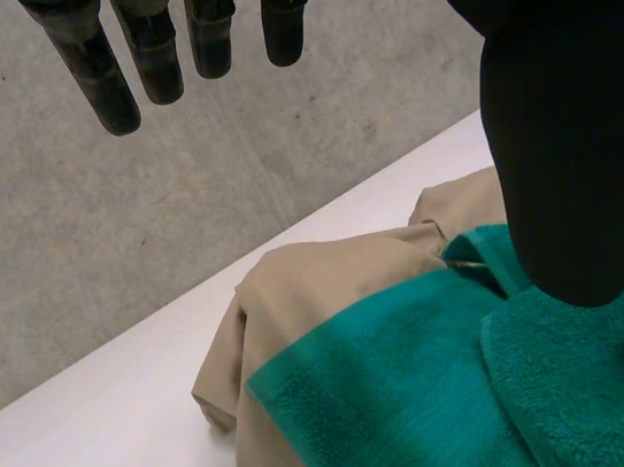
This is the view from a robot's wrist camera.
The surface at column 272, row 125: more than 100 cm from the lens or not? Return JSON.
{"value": false}
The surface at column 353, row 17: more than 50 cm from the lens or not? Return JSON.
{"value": true}
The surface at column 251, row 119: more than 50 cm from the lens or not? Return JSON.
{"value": true}
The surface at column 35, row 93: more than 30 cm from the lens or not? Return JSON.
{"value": true}
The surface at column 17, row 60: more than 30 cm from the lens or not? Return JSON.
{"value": true}
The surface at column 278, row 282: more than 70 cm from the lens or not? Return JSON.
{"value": false}
